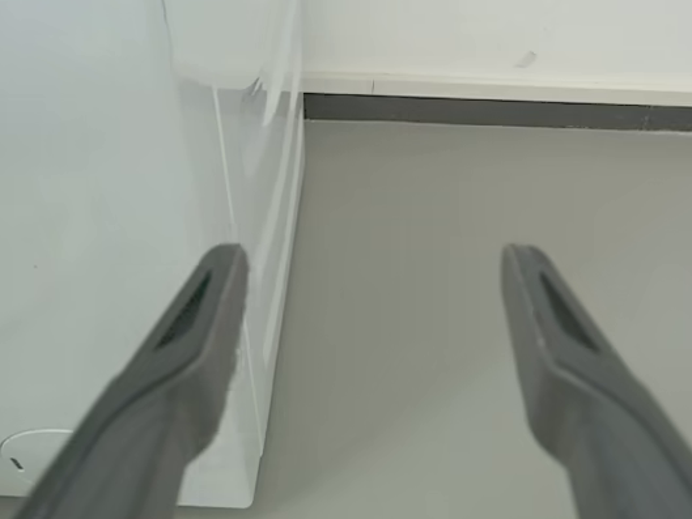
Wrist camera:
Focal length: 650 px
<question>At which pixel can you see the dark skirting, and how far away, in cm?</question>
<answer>column 535, row 114, 91 centimetres</answer>
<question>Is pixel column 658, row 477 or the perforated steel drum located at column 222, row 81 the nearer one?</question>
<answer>I can't spot any perforated steel drum.</answer>
